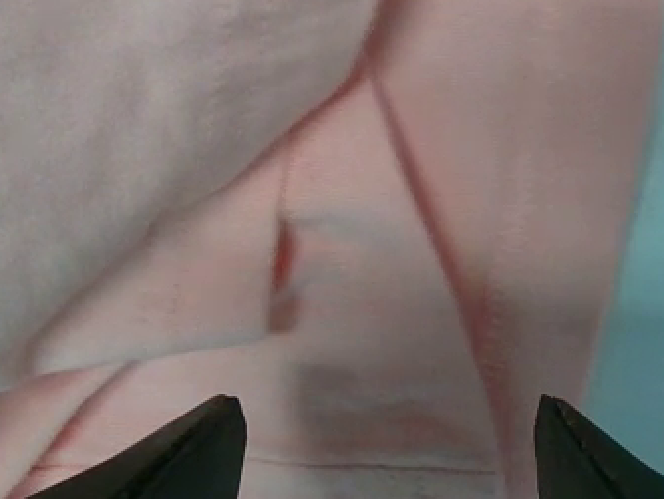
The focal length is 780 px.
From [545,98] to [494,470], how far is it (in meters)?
0.078

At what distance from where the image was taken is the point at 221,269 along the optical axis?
15.9 cm

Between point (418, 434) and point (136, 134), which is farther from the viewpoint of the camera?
point (418, 434)

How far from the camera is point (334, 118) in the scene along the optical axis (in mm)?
149

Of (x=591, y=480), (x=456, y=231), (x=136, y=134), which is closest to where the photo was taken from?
(x=591, y=480)

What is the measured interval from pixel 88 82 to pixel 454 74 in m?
0.062

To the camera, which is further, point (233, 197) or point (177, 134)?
point (233, 197)

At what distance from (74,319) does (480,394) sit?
0.082m

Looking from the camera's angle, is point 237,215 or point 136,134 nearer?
point 136,134

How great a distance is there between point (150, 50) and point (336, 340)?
0.229 ft

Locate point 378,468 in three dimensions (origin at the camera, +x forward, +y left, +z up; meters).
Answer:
(0.170, -0.010, -0.049)

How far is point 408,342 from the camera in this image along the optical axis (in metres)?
0.160

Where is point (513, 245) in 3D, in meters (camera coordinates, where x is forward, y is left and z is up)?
(0.149, -0.035, 0.001)

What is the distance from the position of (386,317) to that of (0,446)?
0.329ft

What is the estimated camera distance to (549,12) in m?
0.137

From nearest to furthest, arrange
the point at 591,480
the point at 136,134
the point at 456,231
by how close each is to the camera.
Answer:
the point at 591,480 → the point at 136,134 → the point at 456,231

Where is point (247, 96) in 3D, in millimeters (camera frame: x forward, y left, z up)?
(132, 13, 25)

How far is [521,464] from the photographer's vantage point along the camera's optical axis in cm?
16.1

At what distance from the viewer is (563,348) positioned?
0.152 m

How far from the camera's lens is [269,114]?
5.38 inches

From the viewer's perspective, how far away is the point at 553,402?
13.6 centimetres

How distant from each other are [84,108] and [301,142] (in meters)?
0.041

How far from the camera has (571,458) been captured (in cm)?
11.2
